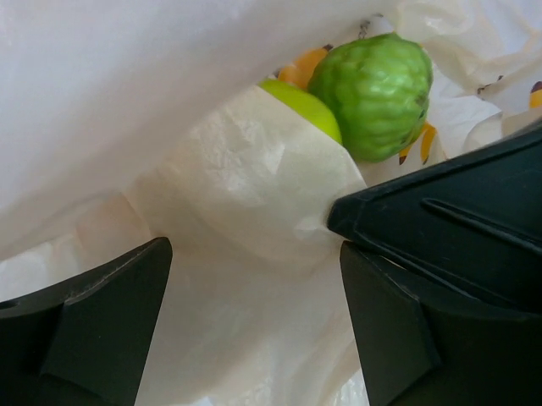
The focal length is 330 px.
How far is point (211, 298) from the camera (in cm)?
17.1
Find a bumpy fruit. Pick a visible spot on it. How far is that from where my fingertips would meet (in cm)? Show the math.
Where the fingertips would meet: at (255, 245), depth: about 14.9 cm
Bumpy fruit: at (372, 93), depth: about 17.9 cm
Forward = object depth - fingertip depth = 17.9 - 14.9 = 3.0 cm
Right of the fingertips: about 6.2 cm
Down from the fingertips: about -7.9 cm
Straight-line distance = sqrt(forward^2 + right^2 + down^2) = sqrt(3.0^2 + 6.2^2 + (-7.9)^2) = 10.5 cm
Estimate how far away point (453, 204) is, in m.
0.111
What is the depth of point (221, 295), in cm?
17.3
